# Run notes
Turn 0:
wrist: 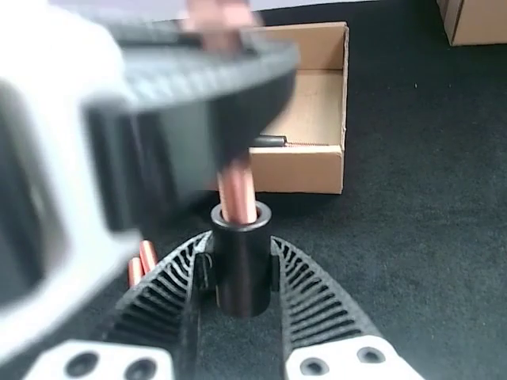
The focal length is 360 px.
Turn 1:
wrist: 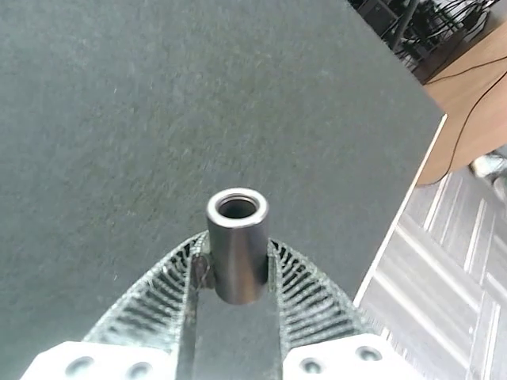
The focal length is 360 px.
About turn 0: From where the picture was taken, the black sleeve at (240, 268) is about 11 centimetres away.
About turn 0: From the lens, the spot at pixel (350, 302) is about 9 centimetres away.
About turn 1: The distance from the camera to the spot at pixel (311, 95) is 28 centimetres.
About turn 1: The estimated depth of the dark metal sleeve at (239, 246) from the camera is 11 centimetres.
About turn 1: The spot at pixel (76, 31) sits 20 centimetres from the camera.
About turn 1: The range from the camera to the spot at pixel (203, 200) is 20 centimetres.
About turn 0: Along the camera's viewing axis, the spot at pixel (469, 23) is 29 centimetres out.
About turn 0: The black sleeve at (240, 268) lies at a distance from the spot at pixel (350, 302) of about 4 centimetres.
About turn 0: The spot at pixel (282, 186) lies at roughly 23 centimetres from the camera.
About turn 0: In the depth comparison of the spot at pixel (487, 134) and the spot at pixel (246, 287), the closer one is the spot at pixel (246, 287).
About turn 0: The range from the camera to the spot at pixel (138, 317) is 9 centimetres.
